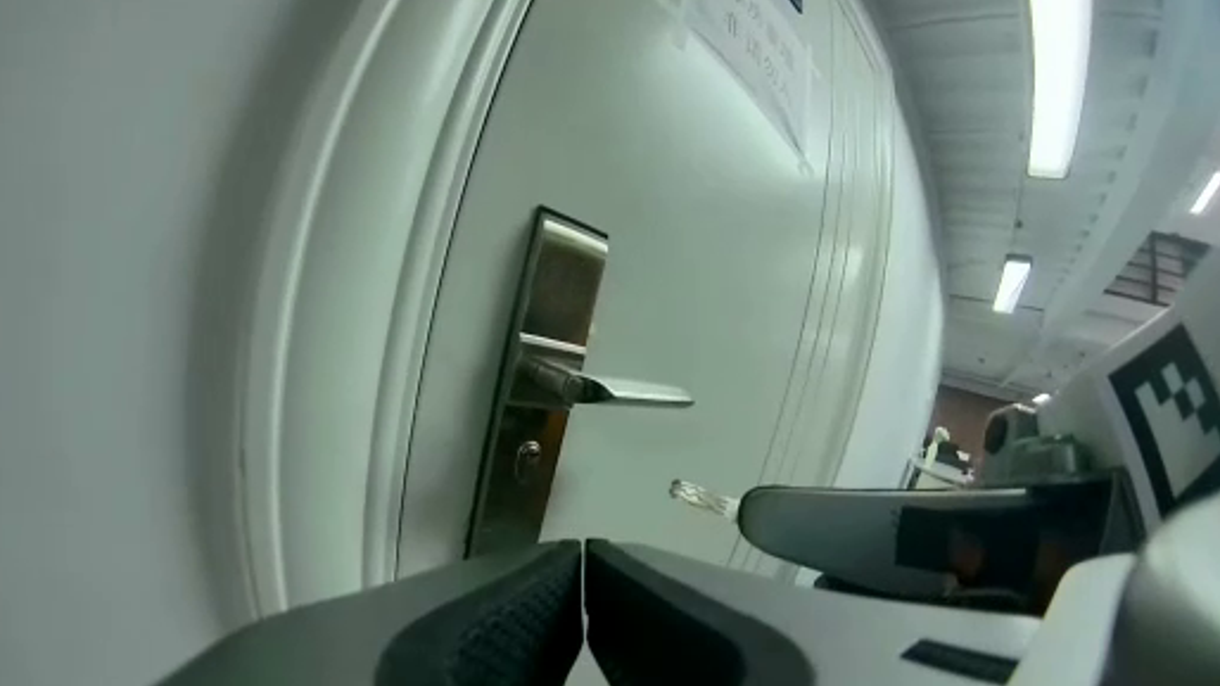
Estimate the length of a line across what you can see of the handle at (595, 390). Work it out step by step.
Physical size ≈ 12.1 cm
Edges: (529, 376), (673, 407)
Size in the image = √((673 − 529)² + (407 − 376)²) = 147 px
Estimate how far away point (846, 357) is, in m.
0.70
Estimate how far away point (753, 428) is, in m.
0.52
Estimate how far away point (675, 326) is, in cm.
37.3
